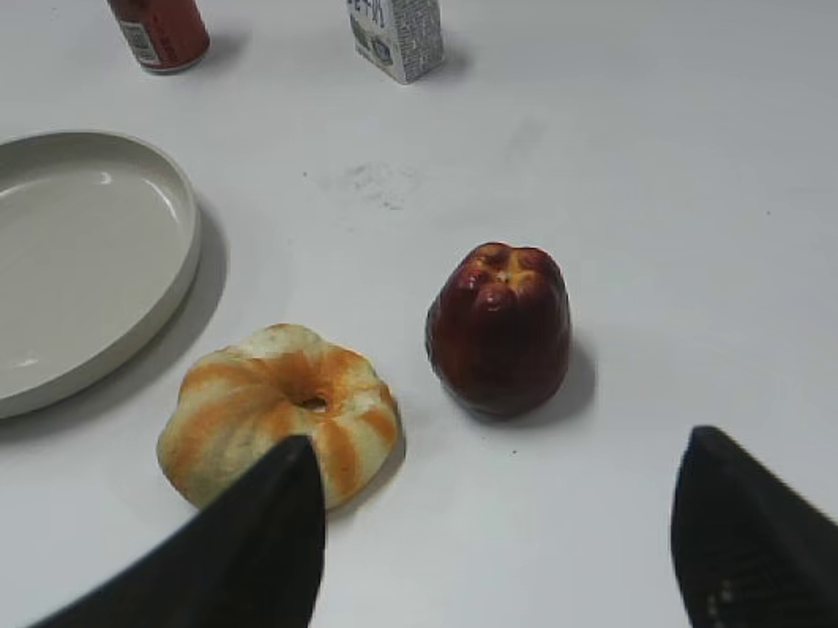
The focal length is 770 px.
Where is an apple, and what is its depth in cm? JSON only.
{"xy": [499, 321], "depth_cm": 33.2}
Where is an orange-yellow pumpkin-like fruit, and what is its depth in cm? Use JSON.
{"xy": [275, 385], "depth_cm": 37.2}
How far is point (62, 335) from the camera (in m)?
0.43
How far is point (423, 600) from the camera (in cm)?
33.3
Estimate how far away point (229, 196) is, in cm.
49.1
